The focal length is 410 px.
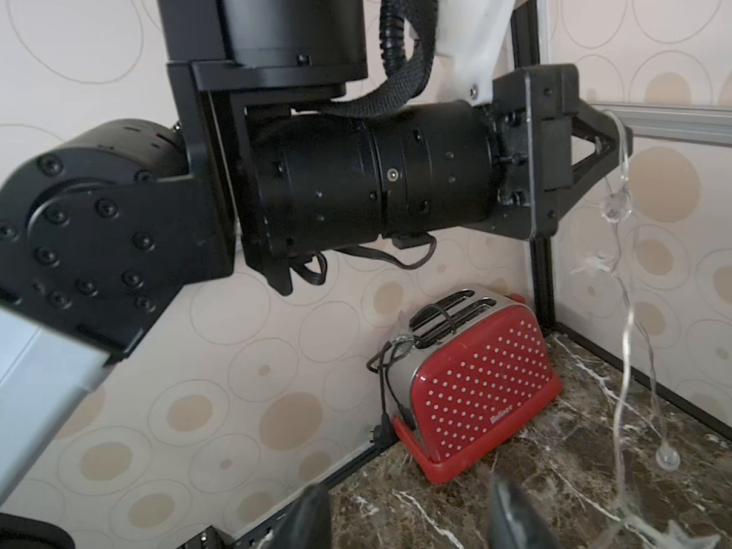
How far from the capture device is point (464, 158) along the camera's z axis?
171 millimetres

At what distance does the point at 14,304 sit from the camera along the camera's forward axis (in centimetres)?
14.2

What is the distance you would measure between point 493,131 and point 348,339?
0.544 meters

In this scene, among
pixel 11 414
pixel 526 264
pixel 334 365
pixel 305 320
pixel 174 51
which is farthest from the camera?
pixel 526 264

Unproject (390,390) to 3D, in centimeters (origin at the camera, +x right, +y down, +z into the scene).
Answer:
(4.3, 17.9, 67.3)

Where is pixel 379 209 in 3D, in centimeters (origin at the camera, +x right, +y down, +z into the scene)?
(0.7, -2.5, 16.9)

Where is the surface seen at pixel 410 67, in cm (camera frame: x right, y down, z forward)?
(1.8, -7.3, 15.3)

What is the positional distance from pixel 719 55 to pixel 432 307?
482mm

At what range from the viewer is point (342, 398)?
72.4 cm

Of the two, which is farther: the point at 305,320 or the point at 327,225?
the point at 305,320

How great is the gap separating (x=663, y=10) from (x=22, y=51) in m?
0.675

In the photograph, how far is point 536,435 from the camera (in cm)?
63.8

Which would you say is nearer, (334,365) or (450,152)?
(450,152)

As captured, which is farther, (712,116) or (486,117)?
(712,116)

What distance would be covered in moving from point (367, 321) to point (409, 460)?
227 millimetres

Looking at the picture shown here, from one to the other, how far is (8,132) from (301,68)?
17.62 inches

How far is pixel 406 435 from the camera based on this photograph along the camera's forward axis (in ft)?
2.238

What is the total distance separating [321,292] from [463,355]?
23.2cm

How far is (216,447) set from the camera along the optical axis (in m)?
0.653

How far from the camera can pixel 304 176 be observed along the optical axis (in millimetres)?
157

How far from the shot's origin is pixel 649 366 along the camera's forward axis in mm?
667

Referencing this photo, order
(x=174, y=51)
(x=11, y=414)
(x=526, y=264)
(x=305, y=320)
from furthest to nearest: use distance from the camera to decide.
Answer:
(x=526, y=264), (x=305, y=320), (x=11, y=414), (x=174, y=51)

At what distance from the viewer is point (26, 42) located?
41.8 cm
